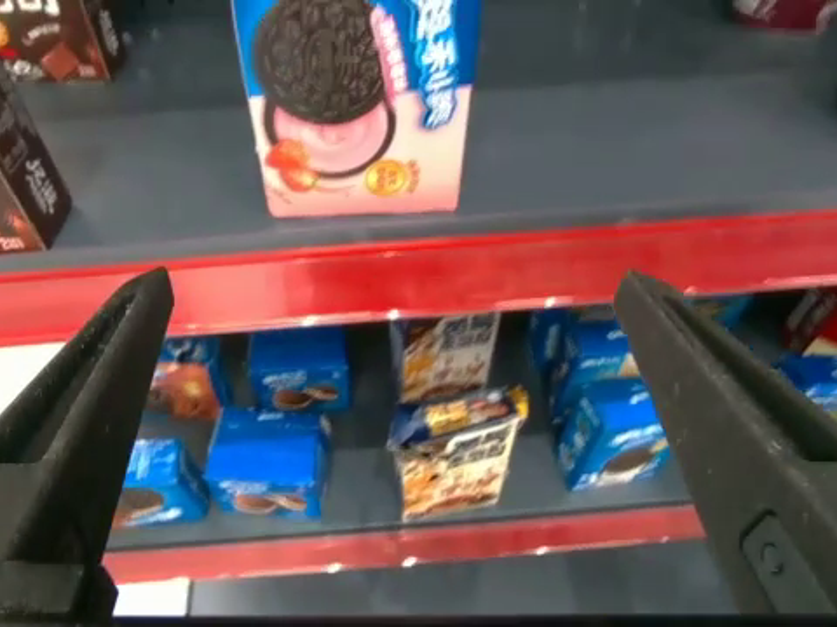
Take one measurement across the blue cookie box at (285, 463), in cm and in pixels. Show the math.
Real size ≈ 12.0 cm
Opposite edges: (210, 457), (327, 467)
Size in the image = √((327 - 210)² + (467 - 457)²) = 117 px
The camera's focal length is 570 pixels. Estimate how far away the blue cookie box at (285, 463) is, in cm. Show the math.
Distance = focal length · real size / size in the image = 570 · 12.0 / 117 = 58.5 cm
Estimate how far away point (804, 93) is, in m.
0.356
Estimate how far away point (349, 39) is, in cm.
22.2
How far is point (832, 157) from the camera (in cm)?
31.3
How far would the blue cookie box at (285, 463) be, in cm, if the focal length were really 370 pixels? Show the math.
Distance = focal length · real size / size in the image = 370 · 12.0 / 117 = 37.9 cm
